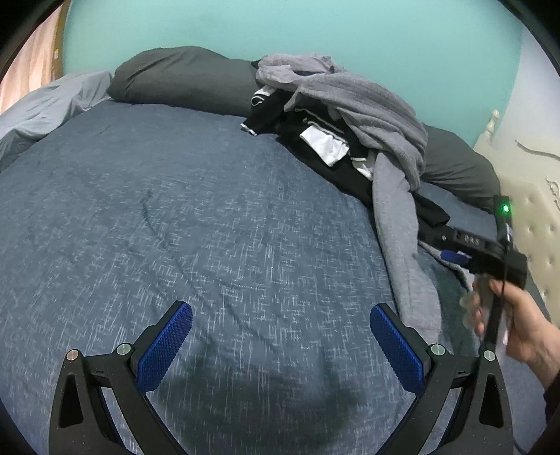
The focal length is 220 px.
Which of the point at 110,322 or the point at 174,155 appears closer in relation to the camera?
the point at 110,322

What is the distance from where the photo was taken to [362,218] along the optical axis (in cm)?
37.6

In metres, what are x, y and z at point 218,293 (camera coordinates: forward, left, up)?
(0.208, 0.063, -0.053)

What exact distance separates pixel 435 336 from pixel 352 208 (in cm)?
26.7

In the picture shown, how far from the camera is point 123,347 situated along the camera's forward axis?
61 millimetres

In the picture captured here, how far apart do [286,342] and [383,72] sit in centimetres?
110.7

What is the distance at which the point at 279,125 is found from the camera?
52.2cm

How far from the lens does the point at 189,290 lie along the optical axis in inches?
7.84

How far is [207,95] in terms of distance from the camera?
52.6 centimetres

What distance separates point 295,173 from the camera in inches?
16.60

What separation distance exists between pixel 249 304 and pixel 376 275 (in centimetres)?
18.2

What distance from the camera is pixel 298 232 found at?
0.989 ft

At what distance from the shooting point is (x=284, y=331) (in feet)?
0.651

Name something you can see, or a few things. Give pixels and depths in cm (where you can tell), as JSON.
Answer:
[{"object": "grey knit sweater", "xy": [371, 105], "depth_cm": 41.4}, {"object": "cream padded headboard", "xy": [536, 196]}, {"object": "blue bedspread", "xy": [175, 210], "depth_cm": 26.9}, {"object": "sleeve", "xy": [403, 263], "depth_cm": 28.2}, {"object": "light grey sheet", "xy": [46, 109]}]

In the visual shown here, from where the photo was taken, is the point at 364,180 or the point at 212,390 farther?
the point at 364,180

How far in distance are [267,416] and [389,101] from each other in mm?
619

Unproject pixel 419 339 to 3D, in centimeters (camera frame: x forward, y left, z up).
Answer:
(6.9, -5.7, -4.1)

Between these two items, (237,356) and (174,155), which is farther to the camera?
(174,155)
